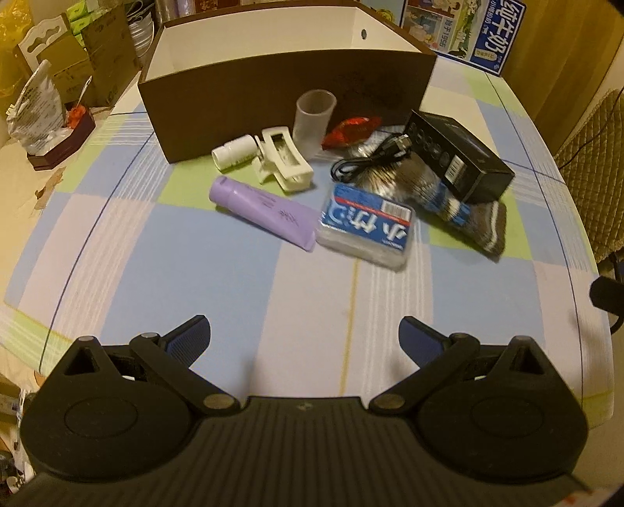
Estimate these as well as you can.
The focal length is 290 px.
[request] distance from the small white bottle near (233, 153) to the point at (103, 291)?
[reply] 20.2 centimeters
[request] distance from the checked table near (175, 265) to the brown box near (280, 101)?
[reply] 20.4 centimeters
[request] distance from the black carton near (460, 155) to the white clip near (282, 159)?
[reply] 18.7 centimeters
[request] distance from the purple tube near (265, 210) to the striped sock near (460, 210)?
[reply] 19.1 centimeters
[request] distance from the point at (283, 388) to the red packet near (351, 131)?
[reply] 25.9 centimeters
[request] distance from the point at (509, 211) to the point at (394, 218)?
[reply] 19.2 centimeters
